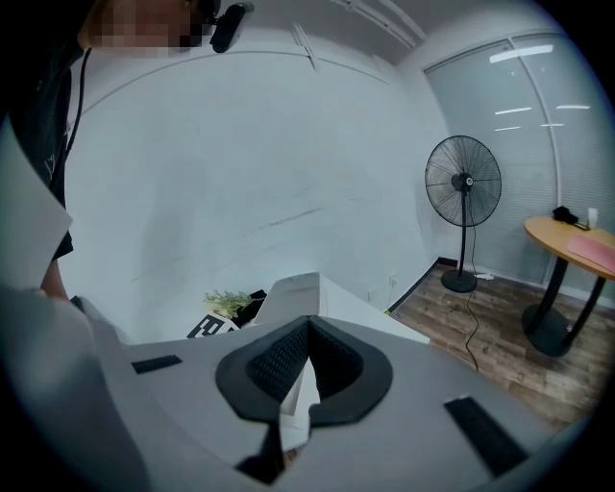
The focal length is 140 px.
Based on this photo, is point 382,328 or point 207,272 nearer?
point 382,328

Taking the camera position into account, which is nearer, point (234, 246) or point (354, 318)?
point (354, 318)

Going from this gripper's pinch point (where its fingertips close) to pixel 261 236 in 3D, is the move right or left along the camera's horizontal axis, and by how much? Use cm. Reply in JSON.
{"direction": "left", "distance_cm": 20.7}

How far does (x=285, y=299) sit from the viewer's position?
466mm

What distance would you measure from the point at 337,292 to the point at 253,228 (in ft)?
1.506

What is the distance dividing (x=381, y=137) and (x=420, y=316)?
158.5cm

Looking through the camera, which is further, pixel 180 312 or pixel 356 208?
pixel 356 208

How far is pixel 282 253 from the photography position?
70.0 centimetres

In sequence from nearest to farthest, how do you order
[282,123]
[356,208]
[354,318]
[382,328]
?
1. [382,328]
2. [354,318]
3. [282,123]
4. [356,208]

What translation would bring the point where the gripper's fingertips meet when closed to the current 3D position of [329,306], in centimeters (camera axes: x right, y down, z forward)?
(8.2, 16.4, 38.6)

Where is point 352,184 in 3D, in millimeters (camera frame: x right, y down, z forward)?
(269, -376, 829)

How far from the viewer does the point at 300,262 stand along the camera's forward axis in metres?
0.746

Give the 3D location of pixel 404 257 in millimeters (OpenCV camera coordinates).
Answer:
(868, 107, 1172)

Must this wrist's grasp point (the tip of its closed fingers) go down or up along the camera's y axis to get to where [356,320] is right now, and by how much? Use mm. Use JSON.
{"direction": "down", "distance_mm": 176}

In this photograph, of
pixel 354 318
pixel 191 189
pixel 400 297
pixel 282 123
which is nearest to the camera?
pixel 354 318

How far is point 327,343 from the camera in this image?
81 mm

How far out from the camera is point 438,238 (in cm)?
155.3

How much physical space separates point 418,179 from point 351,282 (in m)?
1.255

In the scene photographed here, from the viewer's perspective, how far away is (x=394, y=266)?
112.1 cm

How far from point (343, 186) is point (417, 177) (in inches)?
39.79

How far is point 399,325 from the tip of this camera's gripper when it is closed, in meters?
0.377

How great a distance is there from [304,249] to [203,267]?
0.487m

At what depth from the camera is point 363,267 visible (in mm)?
950

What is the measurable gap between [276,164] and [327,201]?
1.065 ft

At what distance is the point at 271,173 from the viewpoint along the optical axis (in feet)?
2.063

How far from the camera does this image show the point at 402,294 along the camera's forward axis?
125.4 centimetres

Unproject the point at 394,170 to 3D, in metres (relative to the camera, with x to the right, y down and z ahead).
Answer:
(0.697, -0.605, 0.996)
